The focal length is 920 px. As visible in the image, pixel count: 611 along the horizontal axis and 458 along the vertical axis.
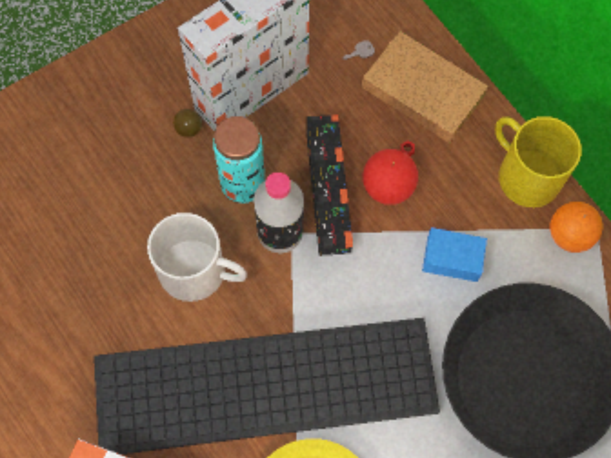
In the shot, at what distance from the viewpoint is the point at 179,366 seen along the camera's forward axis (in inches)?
46.85

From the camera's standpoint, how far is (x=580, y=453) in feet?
3.684

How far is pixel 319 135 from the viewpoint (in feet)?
4.239

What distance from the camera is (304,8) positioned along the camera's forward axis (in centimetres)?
121.8

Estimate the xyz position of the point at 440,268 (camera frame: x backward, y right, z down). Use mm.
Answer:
(-1232, 183, 52)

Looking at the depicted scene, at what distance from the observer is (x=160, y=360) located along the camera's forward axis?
1196 mm

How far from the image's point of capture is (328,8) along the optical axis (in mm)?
1418

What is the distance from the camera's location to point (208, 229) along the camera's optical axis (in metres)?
1.205

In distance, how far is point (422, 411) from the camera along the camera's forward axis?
3.847ft

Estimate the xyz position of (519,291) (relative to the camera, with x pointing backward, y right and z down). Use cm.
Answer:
(-121.4, 28.6, 8.3)

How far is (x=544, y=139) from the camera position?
129.1 centimetres
